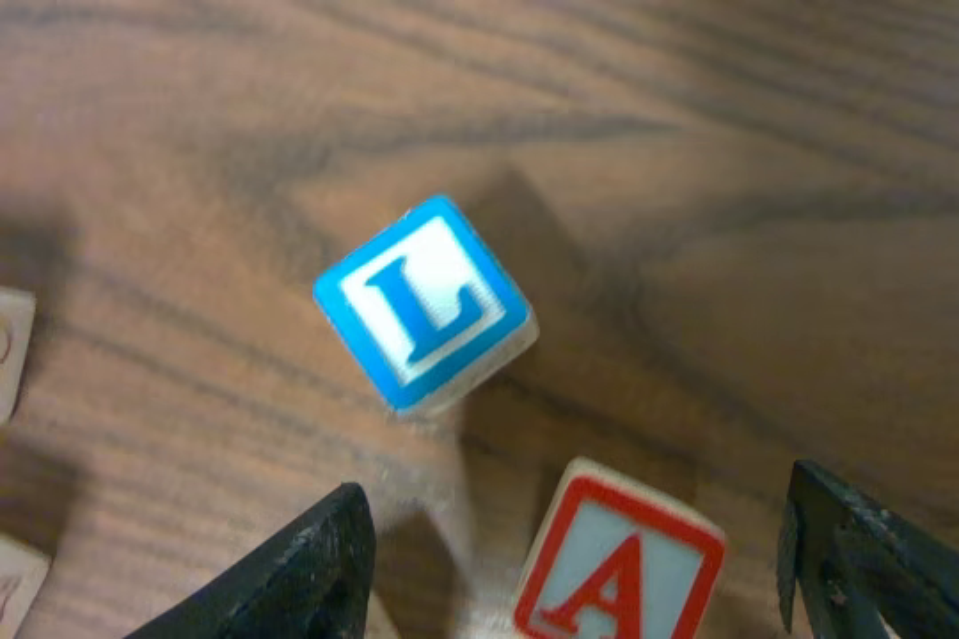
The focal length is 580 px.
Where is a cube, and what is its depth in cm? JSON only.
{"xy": [626, 558], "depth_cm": 9.6}
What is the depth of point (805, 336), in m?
0.133
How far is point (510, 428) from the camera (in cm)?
13.0
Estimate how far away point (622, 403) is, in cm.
13.1
